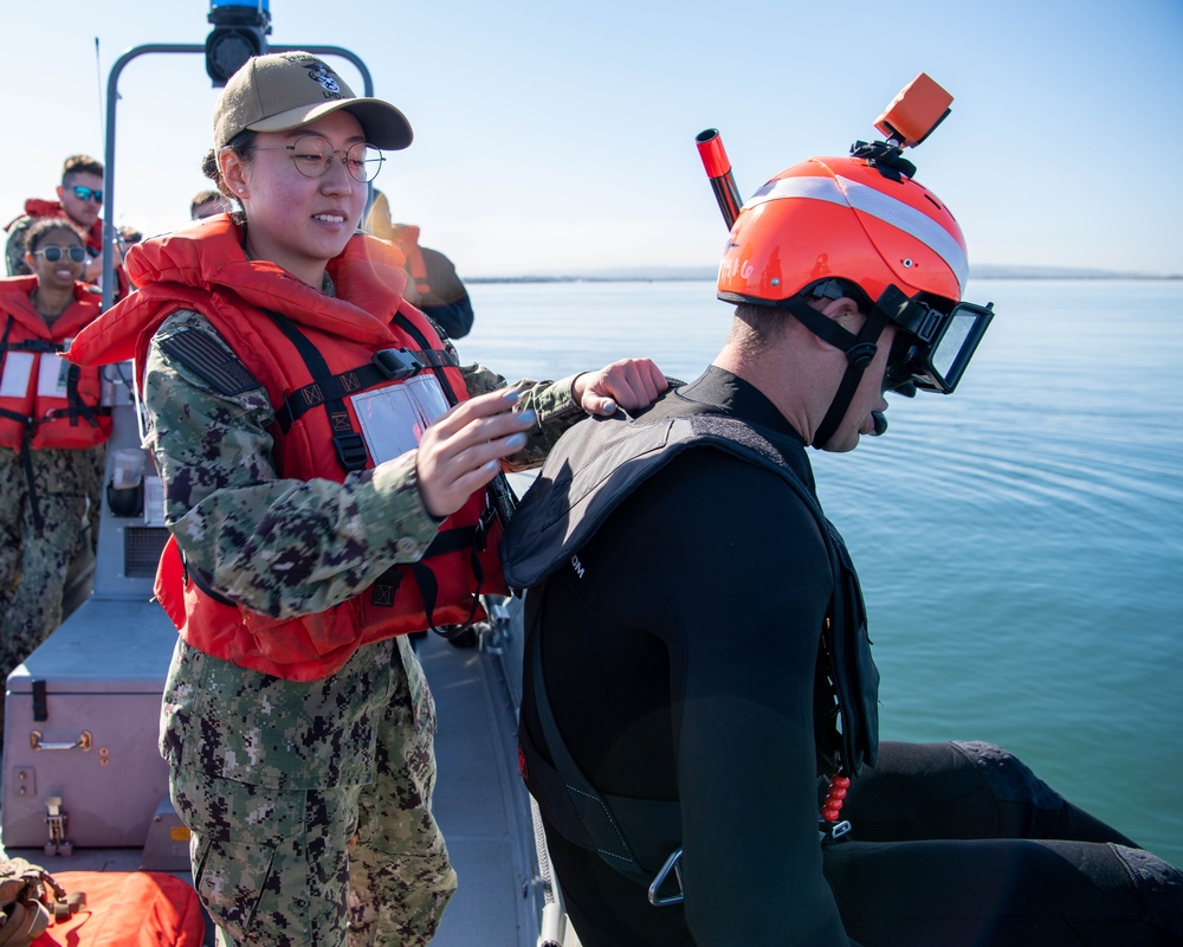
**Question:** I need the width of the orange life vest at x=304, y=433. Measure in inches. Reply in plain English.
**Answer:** For the orange life vest at x=304, y=433, the width is 15.3 inches.

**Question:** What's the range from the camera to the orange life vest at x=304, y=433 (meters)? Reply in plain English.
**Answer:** The camera sees the orange life vest at x=304, y=433 at a depth of 1.433 meters.

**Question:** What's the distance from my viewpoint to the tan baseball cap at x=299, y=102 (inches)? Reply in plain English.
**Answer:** The depth of the tan baseball cap at x=299, y=102 is 58.2 inches.

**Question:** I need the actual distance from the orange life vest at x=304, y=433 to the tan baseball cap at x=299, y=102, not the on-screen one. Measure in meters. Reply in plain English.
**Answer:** The estimated distance from the tan baseball cap at x=299, y=102 to the orange life vest at x=304, y=433 is 0.385 meters.

